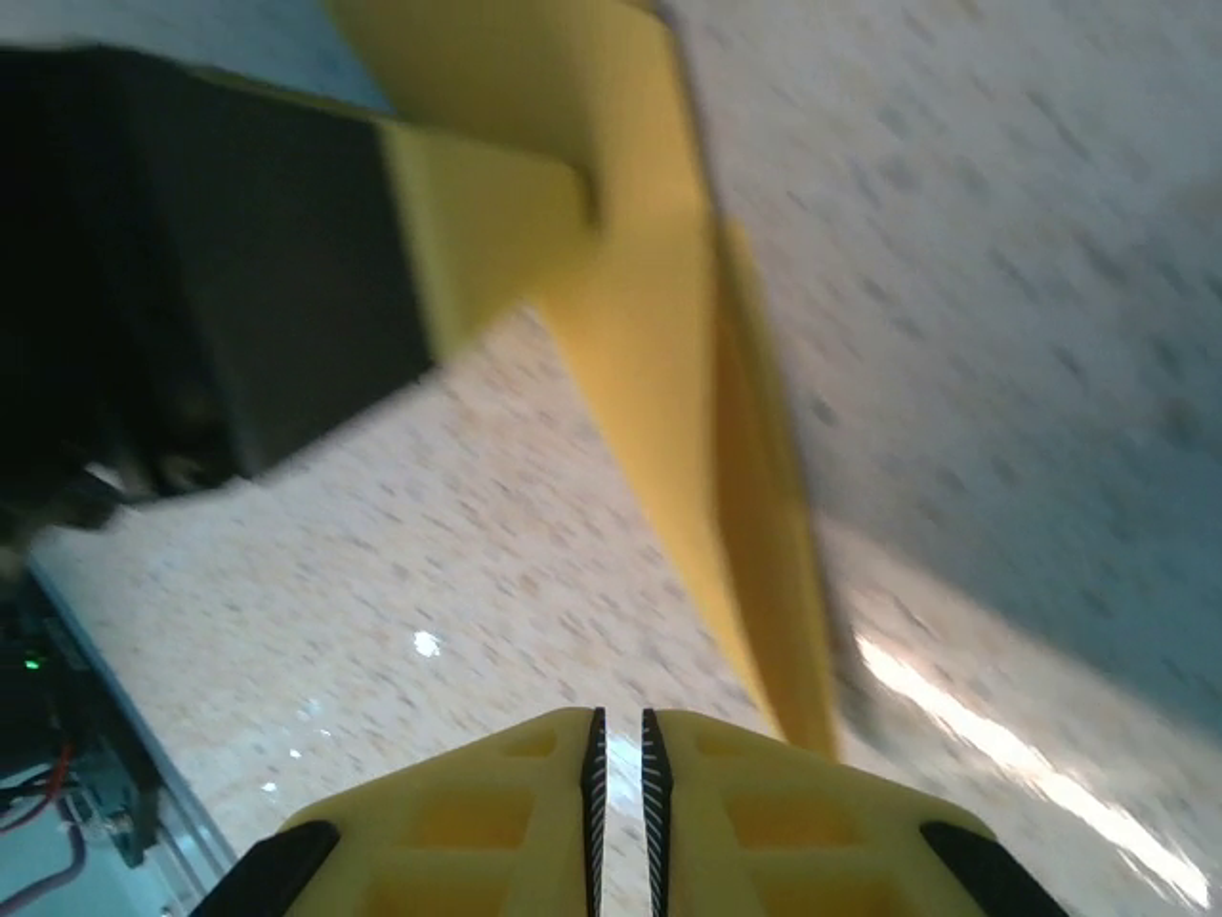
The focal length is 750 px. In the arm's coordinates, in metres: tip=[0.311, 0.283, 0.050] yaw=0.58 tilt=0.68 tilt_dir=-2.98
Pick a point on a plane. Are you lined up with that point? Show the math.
Plane: at (659, 365)
Spot straight below the gripper: (773, 629)
Error right in the picture: about -0.024 m
Error up in the picture: about 0.044 m
Picture right, in the arm's axes = (cos(yaw), sin(yaw)) = (cos(0.58), sin(0.58)) = (0.836, 0.548)
Picture up, in the arm's axes = (-sin(yaw), cos(yaw)) = (-0.548, 0.836)
Move = error right * picture right + error up * picture up = -0.024 * (0.836, 0.548) + 0.044 * (-0.548, 0.836) = (-0.044, 0.024) m
Goal = tip + move = (0.311, 0.283) + (-0.044, 0.024) = (0.267, 0.307) m
Length of the move = sqrt((-0.044)^2 + 0.024^2) = 0.050 m
Lined up (within 0.02 m)? 0.050 >= 0.02, so no
